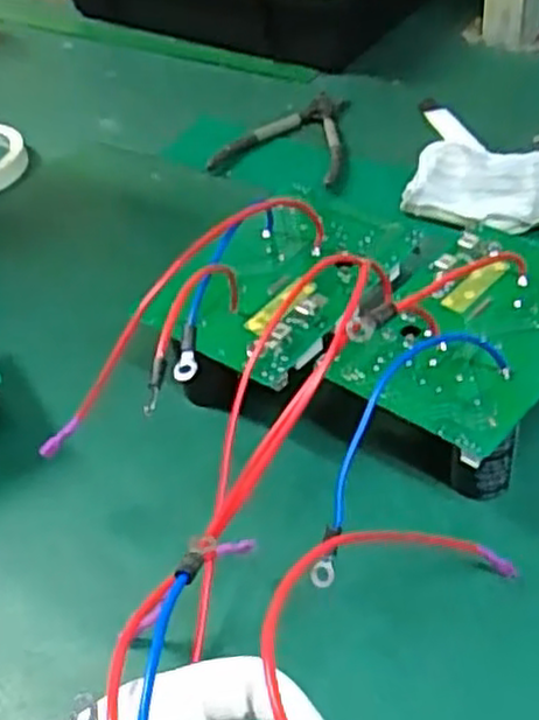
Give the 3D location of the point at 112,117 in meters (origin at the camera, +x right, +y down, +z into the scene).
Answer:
(-0.134, -0.204, 0.769)

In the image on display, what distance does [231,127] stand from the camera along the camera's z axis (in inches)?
28.38

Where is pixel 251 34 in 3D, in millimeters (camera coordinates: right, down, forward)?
(-15, -292, 823)

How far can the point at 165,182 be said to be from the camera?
69.2 cm

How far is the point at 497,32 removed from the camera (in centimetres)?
79.7

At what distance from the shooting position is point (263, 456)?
384 mm

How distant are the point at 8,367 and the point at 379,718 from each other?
0.33 metres

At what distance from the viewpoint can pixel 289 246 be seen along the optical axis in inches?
20.92

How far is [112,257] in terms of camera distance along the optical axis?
0.63 m

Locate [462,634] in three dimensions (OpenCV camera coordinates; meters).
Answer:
(0.094, 0.134, 0.385)

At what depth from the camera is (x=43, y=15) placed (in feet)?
3.06

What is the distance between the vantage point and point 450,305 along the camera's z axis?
476mm

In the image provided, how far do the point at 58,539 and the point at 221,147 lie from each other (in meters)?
0.38

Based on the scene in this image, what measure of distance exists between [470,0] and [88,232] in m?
0.44

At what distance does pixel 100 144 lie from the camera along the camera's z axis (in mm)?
756
